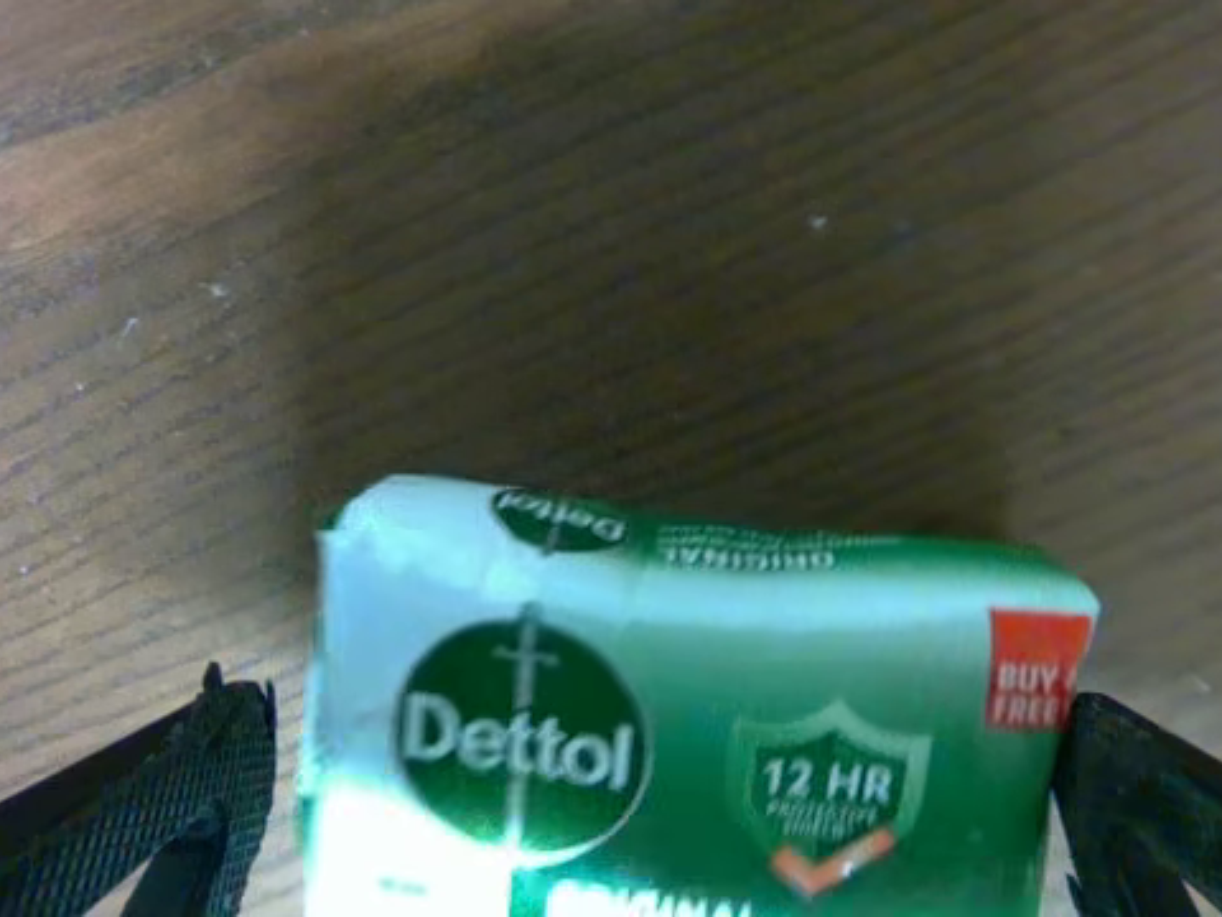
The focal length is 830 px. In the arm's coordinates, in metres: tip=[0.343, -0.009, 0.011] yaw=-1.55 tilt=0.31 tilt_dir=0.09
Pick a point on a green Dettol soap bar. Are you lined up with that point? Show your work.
Green Dettol soap bar: at (696, 714)
Spot straight below the gripper: (660, 758)
Error right in the picture ≈ 0.004 m
Error up in the picture ≈ 0.009 m
Picture right, in the arm's axes = (cos(yaw), sin(yaw)) = (cos(-1.55), sin(-1.55)) = (0.021, -1.000)
Picture up, in the arm's axes = (-sin(yaw), cos(yaw)) = (1.000, 0.021)
Move = error right * picture right + error up * picture up = 0.004 * (0.021, -1.000) + 0.009 * (1.000, 0.021) = (0.009, -0.004) m
Target = tip + move = (0.343, -0.009) + (0.009, -0.004) = (0.352, -0.013) m
Distance to move = sqrt(0.009^2 + (-0.004)^2) = 0.010 m
Lined up (within 0.02 m)? 0.010 < 0.02, so yes
